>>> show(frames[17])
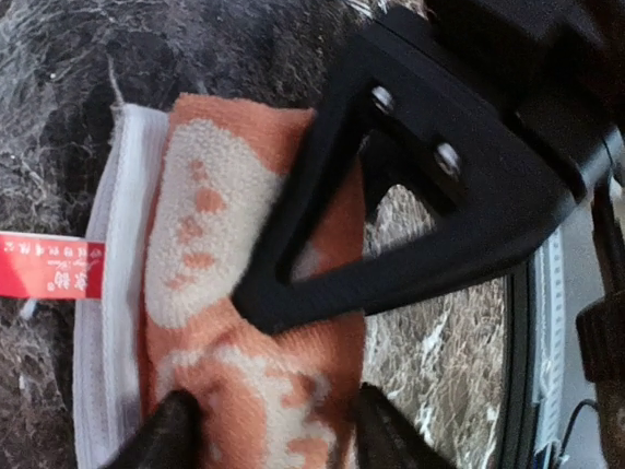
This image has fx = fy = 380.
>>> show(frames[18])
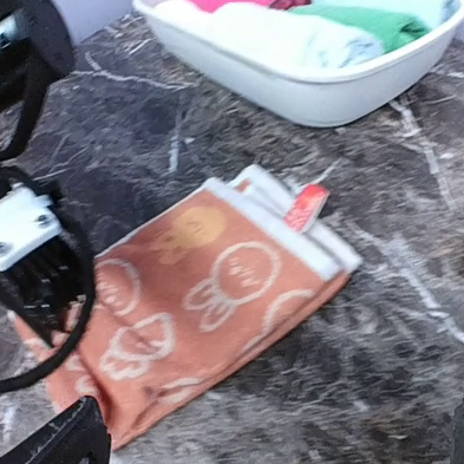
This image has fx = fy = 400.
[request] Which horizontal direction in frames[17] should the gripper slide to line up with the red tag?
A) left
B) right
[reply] A
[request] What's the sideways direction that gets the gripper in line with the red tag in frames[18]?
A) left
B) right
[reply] B
